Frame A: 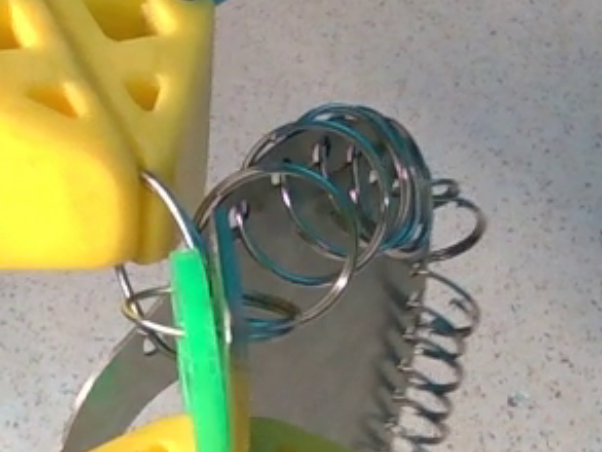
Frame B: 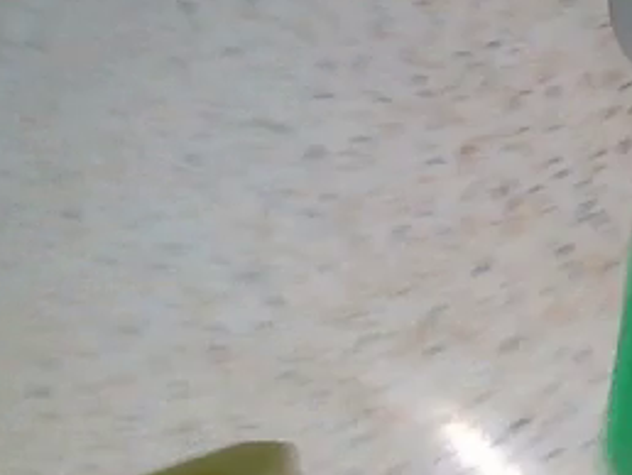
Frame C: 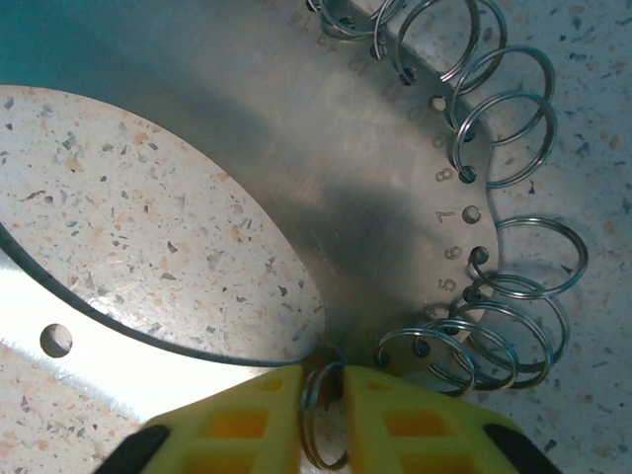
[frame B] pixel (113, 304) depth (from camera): 29.0 cm
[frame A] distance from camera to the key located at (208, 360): 6.8 cm
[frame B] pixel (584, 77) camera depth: 18.6 cm
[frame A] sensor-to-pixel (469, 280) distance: 47.2 cm
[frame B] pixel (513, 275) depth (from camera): 19.4 cm
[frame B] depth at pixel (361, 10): 23.2 cm
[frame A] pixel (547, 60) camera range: 56.6 cm
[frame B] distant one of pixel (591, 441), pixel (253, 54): pixel (253, 54)
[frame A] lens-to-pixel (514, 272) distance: 46.6 cm
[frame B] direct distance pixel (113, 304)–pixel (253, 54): 8.4 cm
